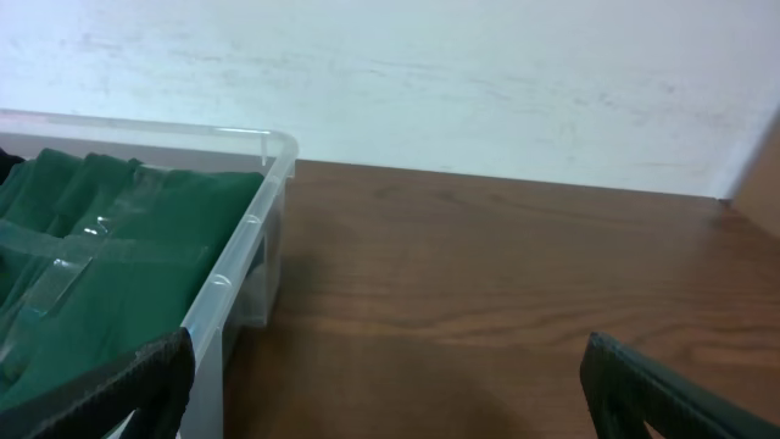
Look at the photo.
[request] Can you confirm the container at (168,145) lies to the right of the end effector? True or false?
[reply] False.
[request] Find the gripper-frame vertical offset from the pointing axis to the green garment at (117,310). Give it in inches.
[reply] Down 1.3 in.
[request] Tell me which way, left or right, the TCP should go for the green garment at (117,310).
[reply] Left.
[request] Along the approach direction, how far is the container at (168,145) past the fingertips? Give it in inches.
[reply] 9.6 in.
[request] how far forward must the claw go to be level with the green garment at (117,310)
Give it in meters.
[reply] 0.062 m.
